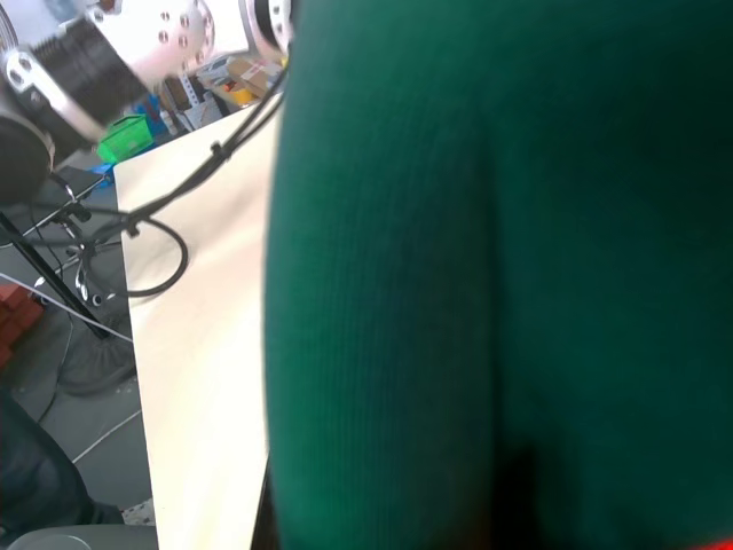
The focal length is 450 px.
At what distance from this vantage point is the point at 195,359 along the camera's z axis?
29.9 centimetres

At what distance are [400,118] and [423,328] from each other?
0.025 metres

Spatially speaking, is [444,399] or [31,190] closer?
[444,399]

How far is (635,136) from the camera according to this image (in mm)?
52

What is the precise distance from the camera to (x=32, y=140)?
26.8 centimetres

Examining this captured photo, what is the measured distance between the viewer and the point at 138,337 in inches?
12.98

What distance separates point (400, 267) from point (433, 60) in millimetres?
24

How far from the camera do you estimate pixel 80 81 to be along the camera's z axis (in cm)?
27.0

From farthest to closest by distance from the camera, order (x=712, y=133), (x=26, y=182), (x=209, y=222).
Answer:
(x=209, y=222)
(x=26, y=182)
(x=712, y=133)

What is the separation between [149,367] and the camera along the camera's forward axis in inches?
12.00

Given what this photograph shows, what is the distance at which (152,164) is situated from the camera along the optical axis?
587 millimetres

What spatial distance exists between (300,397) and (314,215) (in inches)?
0.92

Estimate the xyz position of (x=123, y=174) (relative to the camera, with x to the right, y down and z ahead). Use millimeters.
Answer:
(-311, -130, 588)

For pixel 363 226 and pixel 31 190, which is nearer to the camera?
pixel 363 226

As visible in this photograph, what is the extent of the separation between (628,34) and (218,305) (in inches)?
12.47

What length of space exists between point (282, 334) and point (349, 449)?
0.017 meters

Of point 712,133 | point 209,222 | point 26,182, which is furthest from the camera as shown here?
point 209,222

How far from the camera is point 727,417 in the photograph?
6.0cm

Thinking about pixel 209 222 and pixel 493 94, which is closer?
pixel 493 94

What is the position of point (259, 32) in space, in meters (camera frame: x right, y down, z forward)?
(-0.066, -0.157, 0.292)

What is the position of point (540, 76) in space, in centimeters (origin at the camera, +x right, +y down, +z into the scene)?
(2.0, -2.2, 5.0)

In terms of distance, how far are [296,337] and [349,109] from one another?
1.14 inches

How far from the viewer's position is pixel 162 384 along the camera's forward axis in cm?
29.0
